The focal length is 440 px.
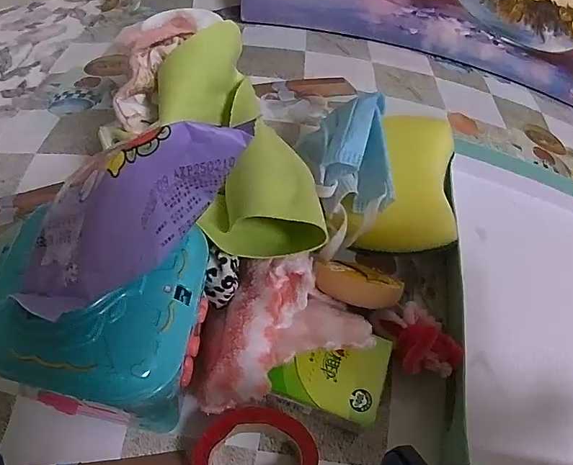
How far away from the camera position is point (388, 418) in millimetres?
212

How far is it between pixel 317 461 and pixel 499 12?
1.593 ft

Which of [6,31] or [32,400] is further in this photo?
[6,31]

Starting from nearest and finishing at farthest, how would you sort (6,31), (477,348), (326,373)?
1. (326,373)
2. (477,348)
3. (6,31)

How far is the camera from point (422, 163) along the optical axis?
26.0cm

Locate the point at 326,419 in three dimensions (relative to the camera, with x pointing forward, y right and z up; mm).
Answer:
(206, 22, -91)

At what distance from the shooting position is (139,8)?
1.560 ft

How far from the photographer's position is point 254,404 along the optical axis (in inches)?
7.82

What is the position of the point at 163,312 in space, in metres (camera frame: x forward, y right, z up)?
(0.142, -0.041, -0.027)

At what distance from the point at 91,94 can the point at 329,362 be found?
1.011 feet

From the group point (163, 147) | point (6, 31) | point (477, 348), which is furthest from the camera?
point (6, 31)

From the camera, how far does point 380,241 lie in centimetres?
25.2

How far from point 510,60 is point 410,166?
12.48 inches

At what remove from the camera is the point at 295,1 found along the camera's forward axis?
0.437m

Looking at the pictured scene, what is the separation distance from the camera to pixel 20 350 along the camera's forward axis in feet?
0.409

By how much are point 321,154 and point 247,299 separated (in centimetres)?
9.8

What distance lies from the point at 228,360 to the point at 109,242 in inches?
3.36

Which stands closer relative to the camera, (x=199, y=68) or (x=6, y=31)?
(x=199, y=68)

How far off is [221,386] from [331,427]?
0.226 ft

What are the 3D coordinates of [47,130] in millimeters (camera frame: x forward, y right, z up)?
(323, -191, 93)

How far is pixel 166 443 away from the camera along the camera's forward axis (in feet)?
0.624

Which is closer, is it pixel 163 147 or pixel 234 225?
pixel 163 147

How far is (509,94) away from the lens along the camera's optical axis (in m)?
0.435
